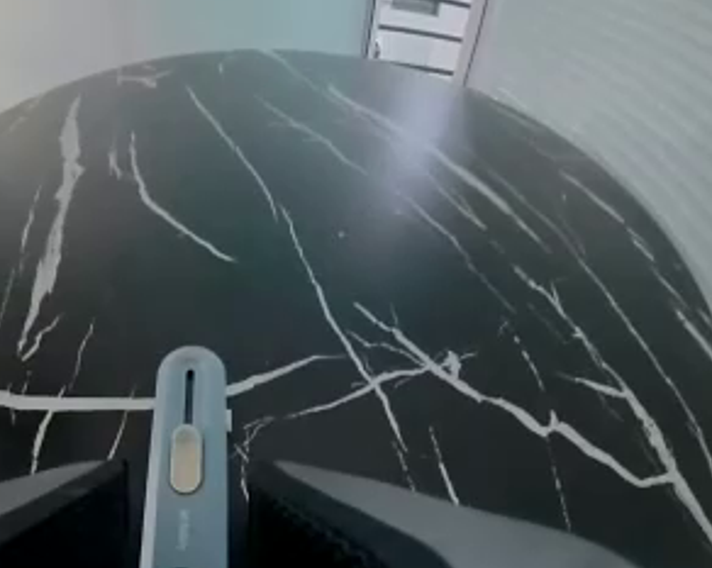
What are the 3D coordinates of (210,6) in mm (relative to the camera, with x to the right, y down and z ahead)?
(-482, -1139, 1199)

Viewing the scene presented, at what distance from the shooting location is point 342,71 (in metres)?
0.501

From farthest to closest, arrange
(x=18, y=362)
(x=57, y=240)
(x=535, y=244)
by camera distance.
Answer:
(x=535, y=244) > (x=57, y=240) > (x=18, y=362)

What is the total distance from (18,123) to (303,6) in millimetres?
1396

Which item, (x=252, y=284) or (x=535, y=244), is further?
(x=535, y=244)

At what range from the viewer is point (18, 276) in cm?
15.8

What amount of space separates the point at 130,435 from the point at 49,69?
6.418ft

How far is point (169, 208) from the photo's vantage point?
0.760 ft

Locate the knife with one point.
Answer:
[186, 457]

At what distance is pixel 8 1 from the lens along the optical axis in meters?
0.860

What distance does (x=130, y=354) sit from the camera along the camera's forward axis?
15.2cm

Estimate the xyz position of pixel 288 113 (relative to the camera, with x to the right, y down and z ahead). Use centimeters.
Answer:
(-6.1, -18.2, 37.1)

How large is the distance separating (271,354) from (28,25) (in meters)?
1.959

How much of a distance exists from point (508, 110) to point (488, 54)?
0.953ft

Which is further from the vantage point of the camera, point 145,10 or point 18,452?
point 145,10

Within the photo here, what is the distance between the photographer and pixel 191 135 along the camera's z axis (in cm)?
30.8

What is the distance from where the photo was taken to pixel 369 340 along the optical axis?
19.8cm

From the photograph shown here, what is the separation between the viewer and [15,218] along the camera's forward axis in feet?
0.621
